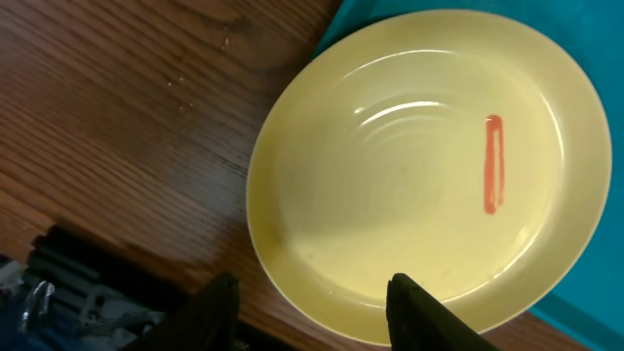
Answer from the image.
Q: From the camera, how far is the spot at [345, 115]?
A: Approximately 6.7 in
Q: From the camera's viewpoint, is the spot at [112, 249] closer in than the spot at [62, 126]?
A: No
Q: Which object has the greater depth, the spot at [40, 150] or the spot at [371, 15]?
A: The spot at [40, 150]
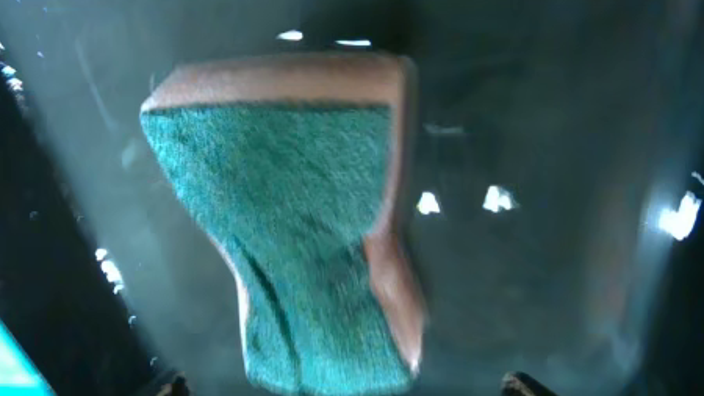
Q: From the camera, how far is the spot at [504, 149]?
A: Approximately 5.0 in
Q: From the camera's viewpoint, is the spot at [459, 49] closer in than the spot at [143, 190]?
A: Yes
